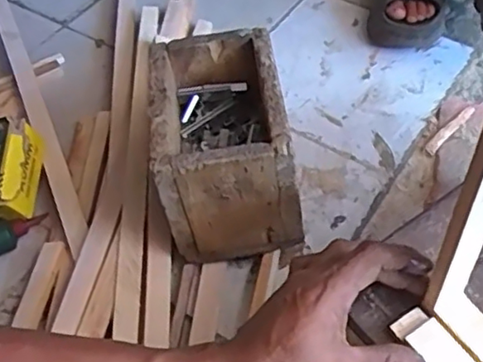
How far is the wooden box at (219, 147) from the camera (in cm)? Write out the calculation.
Edge pixels: (203, 34), (235, 259)
Physical size ~ 25.7 cm
Size in the image = sqrt((235 - 203)**2 + (259 - 34)**2) = 227 px
Focal length ~ 620 px
Distance from the camera = focal length * physical size / size in the image = 620 * 25.7 / 227 = 70.2 cm
